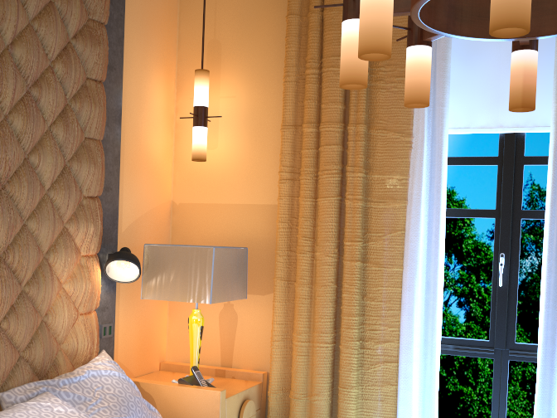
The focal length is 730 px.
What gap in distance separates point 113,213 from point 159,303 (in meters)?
0.83

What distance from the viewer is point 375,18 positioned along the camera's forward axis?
6.33 feet

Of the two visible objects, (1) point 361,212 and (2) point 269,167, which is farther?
(2) point 269,167

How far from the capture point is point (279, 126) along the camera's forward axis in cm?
443

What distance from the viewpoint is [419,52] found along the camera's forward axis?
8.43 feet

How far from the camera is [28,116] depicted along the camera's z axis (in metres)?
3.20

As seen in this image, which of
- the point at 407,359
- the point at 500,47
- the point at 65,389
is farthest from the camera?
the point at 500,47

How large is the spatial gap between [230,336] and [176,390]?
28.9 inches

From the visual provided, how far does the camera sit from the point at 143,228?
4324 mm

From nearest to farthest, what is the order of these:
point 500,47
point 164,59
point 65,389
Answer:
1. point 65,389
2. point 500,47
3. point 164,59

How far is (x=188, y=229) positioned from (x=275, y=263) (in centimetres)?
71

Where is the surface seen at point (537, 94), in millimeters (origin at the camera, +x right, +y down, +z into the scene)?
(1423, -627, 4168)

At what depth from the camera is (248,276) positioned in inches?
175

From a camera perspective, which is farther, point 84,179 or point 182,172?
point 182,172

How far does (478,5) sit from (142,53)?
7.66 feet

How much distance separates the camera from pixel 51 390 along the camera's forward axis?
3191mm

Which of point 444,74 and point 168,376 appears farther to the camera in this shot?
point 168,376

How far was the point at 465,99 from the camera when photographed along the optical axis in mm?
4297

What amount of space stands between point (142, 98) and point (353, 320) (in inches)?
69.2

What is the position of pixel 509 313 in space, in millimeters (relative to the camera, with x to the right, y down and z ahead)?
(1302, 589, 4168)

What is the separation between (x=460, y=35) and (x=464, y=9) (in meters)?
0.08

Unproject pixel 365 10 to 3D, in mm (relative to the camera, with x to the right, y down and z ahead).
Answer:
(223, -507, 1943)

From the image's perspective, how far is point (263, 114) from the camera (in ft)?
14.7
